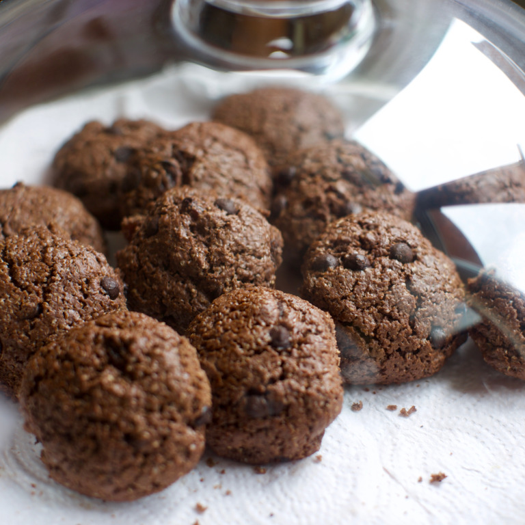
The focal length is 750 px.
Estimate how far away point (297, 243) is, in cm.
25.5
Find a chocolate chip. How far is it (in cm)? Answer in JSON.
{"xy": [262, 405], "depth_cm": 19.2}
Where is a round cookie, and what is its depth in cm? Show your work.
Location: (117, 406)
Opposite edges: (23, 379), (204, 432)
Span in the image = sqrt((204 - 23)^2 + (432 - 379)^2) = 189 px
Real span: about 4.6 cm
Depth = focal length * real span / span in the image = 750 * 4.6 / 189 = 18.3 cm
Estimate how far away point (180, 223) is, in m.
0.224
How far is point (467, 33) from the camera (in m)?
0.254
